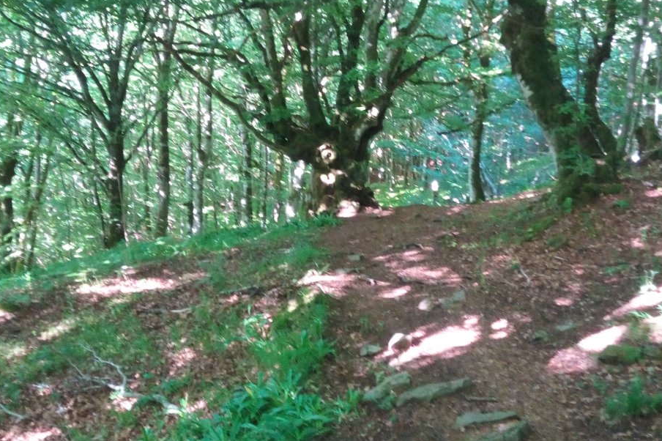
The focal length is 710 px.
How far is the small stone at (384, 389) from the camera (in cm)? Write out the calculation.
Edge pixels: (363, 400), (410, 375)
True size: about 39.5 cm
Size in the image = sqrt((410 - 363)^2 + (400 - 375)^2) = 53 px
Distance = focal length * true size / size in the image = 710 * 39.5 / 53 = 529.2 cm
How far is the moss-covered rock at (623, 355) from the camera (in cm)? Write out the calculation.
Edge pixels: (598, 354), (643, 354)
True size: about 33.0 cm
Size in the image = 643 - 598 = 45 px
Distance = focal length * true size / size in the image = 710 * 33.0 / 45 = 520.7 cm
